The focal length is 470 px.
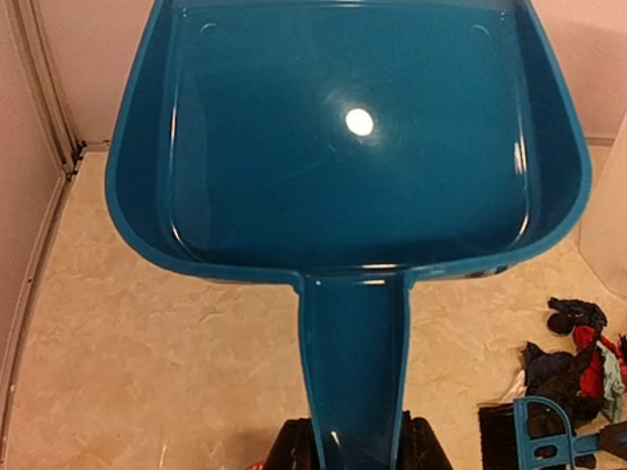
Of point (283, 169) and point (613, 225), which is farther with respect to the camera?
point (613, 225)

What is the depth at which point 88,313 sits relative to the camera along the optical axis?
441 mm

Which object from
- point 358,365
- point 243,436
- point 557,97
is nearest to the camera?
point 358,365

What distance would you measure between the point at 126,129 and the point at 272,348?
0.35m

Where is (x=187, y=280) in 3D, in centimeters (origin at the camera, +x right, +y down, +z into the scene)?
(-13.0, 4.8, 47.6)

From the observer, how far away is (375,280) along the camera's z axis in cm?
8.8

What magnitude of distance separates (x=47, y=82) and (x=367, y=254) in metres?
0.57

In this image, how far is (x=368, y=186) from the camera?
120 millimetres

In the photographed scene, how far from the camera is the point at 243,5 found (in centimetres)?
13.7

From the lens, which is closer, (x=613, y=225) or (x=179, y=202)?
(x=179, y=202)

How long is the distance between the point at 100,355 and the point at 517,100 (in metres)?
0.42

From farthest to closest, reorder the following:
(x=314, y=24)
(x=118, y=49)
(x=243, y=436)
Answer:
(x=118, y=49)
(x=243, y=436)
(x=314, y=24)

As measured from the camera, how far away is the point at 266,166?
12.2cm

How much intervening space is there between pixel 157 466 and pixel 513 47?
1.279 feet

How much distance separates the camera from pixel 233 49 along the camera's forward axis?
13.3 cm

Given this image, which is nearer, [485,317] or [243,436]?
[243,436]

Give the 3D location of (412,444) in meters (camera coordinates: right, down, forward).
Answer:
(0.018, 0.040, 0.082)

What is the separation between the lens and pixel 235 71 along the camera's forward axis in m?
0.13

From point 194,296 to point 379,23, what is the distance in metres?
0.38

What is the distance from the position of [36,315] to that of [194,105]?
1.378 ft

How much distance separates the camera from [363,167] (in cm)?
12.1

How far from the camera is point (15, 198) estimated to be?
1.587 ft

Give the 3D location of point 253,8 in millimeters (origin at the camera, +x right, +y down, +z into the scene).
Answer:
(-20, -72, 137)
